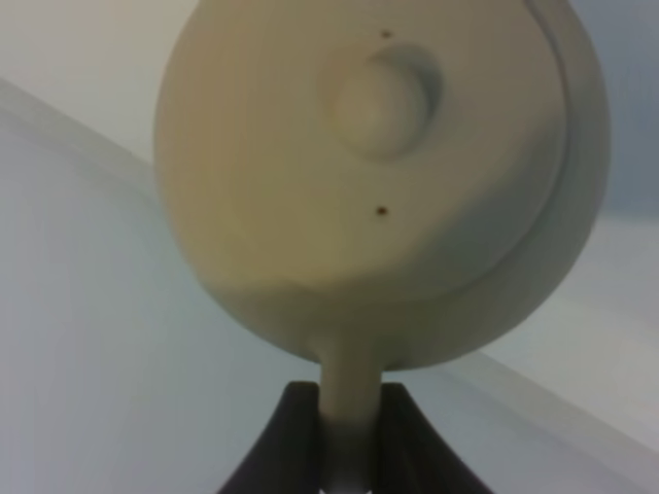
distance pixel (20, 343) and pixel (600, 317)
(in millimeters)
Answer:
352 mm
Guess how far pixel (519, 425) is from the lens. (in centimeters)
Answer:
40.8 cm
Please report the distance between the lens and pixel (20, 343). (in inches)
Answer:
16.3 in
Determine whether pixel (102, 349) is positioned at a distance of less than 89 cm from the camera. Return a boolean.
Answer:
true
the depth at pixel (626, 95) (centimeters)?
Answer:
20.4 cm
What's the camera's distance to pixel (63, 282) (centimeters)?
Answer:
42.0 cm
